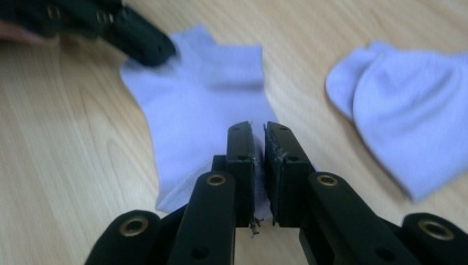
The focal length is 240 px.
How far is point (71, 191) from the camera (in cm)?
14.6
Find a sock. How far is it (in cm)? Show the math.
Position in the image: (199, 94)
Opposite edges: (149, 128), (265, 97)
Apparent size = sqrt((265 - 149)^2 + (128 - 97)^2) = 120 px
True size ≈ 8.1 cm
Depth = focal length * true size / apparent size = 240 * 8.1 / 120 = 16.2 cm
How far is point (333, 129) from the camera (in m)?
0.16
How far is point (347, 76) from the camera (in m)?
0.17
